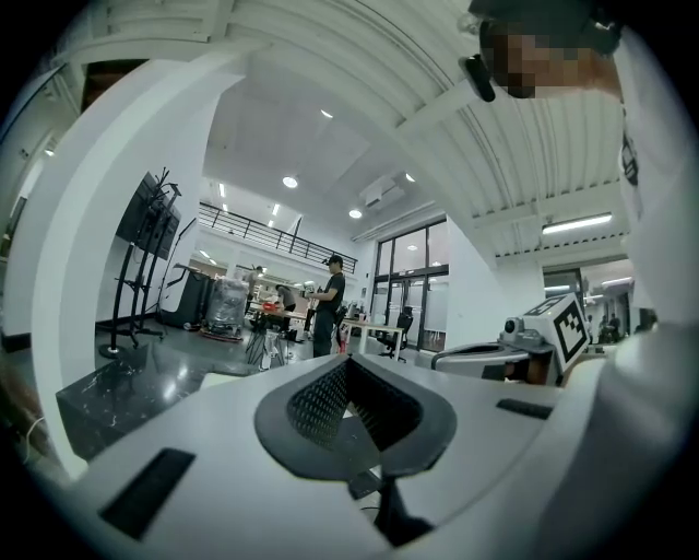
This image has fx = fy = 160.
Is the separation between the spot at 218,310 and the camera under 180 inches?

yes

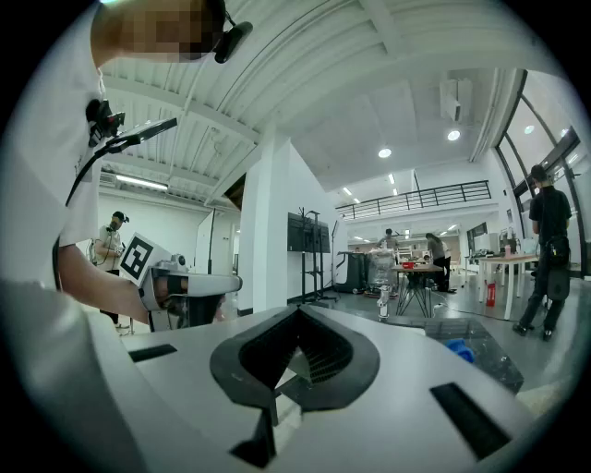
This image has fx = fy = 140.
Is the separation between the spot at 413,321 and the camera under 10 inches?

no

